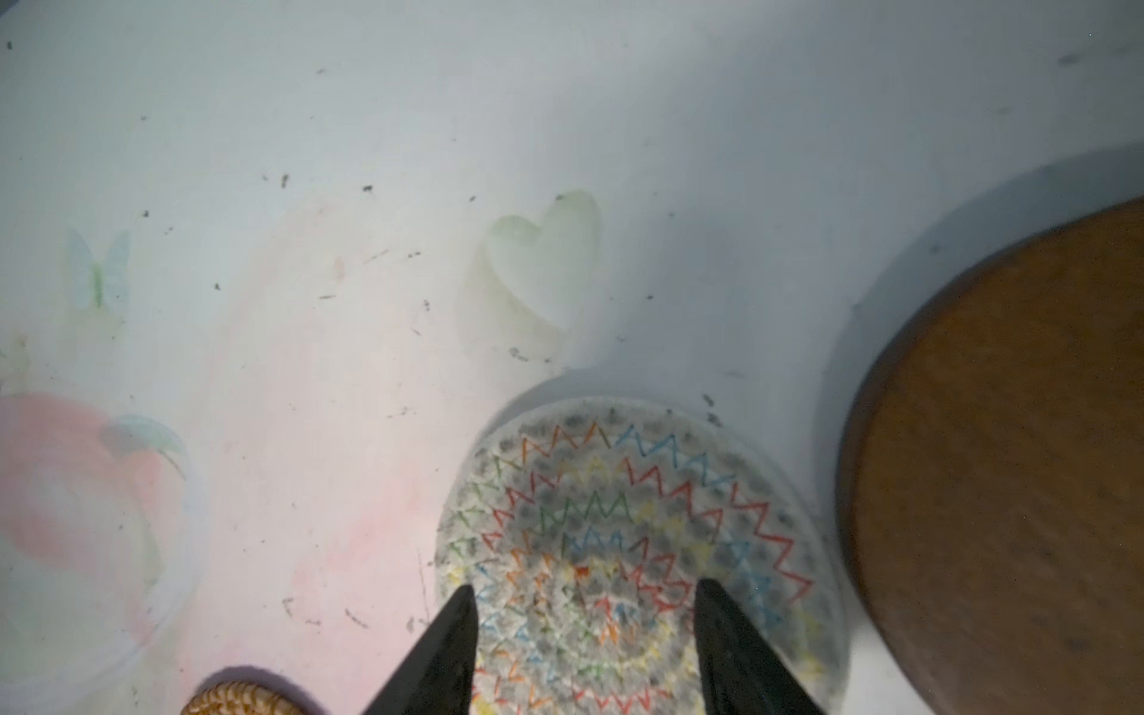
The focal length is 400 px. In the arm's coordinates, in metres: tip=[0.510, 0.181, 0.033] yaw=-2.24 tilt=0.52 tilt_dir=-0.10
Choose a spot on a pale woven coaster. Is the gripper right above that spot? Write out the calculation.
Pale woven coaster: at (618, 544)
Spot straight below the gripper: (594, 570)
Error right in the image ≈ 0.007 m
Error up in the image ≈ 0.008 m
Image right, in the arm's axes = (cos(yaw), sin(yaw)) = (cos(-2.24), sin(-2.24)) = (-0.620, -0.784)
Image up, in the arm's axes = (-sin(yaw), cos(yaw)) = (0.784, -0.620)
Move = error right × image right + error up × image up = 0.007 × (-0.620, -0.784) + 0.008 × (0.784, -0.620) = (0.002, -0.010) m
New position = tip + move = (0.510, 0.181) + (0.002, -0.010) = (0.512, 0.171) m
Length of the move = √(0.002² + (-0.010)²) = 0.010 m
Lined up (within 0.02 m)? 0.010 < 0.02, so yes
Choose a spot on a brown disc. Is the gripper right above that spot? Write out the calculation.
Brown disc: at (1003, 463)
Spot straight below the gripper: (594, 570)
Error right in the image ≈ 0.083 m
Error up in the image ≈ 0.035 m
Image right, in the arm's axes = (cos(yaw), sin(yaw)) = (cos(-2.24), sin(-2.24)) = (-0.620, -0.784)
Image up, in the arm's axes = (-sin(yaw), cos(yaw)) = (0.784, -0.620)
Move = error right × image right + error up × image up = 0.083 × (-0.620, -0.784) + 0.035 × (0.784, -0.620) = (-0.024, -0.087) m
New position = tip + move = (0.510, 0.181) + (-0.024, -0.087) = (0.486, 0.094) m
Length of the move = √((-0.024)² + (-0.087)²) = 0.090 m
Lined up (within 0.02 m)? 0.090 ≥ 0.02, so no
